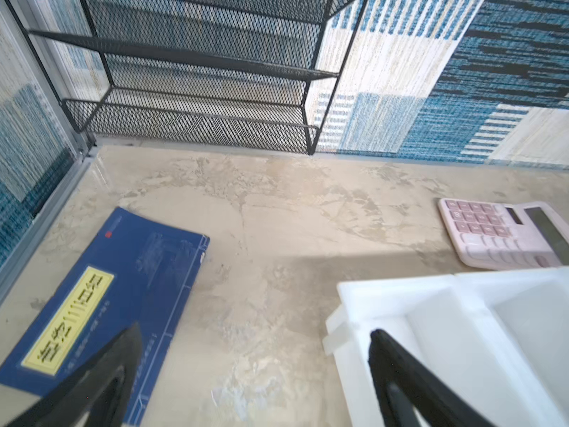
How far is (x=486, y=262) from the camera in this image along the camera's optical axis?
364 millimetres

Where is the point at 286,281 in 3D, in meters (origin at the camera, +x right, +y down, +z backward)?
(0.000, 0.079, -0.304)

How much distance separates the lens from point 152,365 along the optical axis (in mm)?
217

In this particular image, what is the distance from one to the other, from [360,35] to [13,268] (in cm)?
56.6

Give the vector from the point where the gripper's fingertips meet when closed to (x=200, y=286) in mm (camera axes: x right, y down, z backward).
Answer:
(-90, 33, -185)

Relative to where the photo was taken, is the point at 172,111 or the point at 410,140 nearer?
the point at 172,111

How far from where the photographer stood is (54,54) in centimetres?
32.1

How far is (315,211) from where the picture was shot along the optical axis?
1.268 ft

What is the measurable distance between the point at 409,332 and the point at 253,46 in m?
0.414

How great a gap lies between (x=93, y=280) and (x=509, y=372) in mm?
382

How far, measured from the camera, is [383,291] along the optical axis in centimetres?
23.8

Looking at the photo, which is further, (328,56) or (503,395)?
(328,56)

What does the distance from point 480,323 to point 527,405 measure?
5.1 cm

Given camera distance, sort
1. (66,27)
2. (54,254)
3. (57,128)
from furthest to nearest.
(57,128) > (66,27) > (54,254)

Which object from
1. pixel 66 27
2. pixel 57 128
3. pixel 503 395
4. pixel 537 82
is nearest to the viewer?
pixel 503 395

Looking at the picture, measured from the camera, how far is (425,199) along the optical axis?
44.9cm

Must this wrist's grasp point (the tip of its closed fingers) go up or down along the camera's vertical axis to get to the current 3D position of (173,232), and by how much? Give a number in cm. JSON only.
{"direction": "up", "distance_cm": 2.5}

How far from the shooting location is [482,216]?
0.411 metres

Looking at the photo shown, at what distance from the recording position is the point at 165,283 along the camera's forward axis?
0.263 metres

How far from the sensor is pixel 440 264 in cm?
36.6

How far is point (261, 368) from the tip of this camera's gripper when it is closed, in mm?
177

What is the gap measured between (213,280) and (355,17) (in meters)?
0.401

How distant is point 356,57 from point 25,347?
53.8 centimetres

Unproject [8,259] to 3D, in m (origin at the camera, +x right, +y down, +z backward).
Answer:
(-0.369, 0.058, -0.280)

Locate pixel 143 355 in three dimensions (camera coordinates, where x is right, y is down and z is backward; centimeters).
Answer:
(-13.6, 12.7, -21.8)

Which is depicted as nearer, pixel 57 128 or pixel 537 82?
pixel 57 128

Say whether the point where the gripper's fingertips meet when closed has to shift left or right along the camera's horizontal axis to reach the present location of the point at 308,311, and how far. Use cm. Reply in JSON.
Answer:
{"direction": "right", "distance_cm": 3.8}
